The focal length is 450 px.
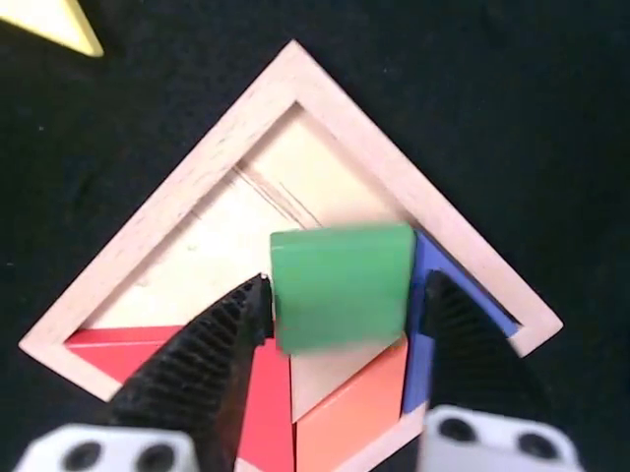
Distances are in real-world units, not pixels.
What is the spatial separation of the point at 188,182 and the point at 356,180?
1.91 inches

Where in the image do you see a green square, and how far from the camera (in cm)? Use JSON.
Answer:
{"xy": [342, 285], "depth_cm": 12.6}

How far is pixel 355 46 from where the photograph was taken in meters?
0.122

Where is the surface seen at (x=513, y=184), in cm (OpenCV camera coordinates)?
(6.2, -1.4, 13.7)

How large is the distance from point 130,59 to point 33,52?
0.025m

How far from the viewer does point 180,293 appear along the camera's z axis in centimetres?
14.3

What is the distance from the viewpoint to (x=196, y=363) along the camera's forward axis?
9.4 cm

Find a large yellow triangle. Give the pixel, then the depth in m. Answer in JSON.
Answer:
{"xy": [59, 26], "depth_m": 0.110}

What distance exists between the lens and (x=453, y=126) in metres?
0.130

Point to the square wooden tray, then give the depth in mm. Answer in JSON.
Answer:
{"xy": [196, 148], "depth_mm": 124}

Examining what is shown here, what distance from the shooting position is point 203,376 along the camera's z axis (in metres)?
0.091

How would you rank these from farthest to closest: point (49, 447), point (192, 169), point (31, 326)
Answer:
point (31, 326) > point (192, 169) > point (49, 447)

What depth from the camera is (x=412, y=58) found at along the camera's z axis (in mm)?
123

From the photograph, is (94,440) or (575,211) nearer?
(94,440)

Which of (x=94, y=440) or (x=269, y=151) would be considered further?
(x=269, y=151)

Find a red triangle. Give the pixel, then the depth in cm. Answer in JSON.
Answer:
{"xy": [271, 404], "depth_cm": 15.1}

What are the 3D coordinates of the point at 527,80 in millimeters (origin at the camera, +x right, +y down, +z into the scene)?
(61, -42, 126)

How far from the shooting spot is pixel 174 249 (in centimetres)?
13.8

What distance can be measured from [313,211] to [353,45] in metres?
0.048

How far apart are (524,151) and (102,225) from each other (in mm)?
128

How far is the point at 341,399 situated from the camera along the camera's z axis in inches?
6.04
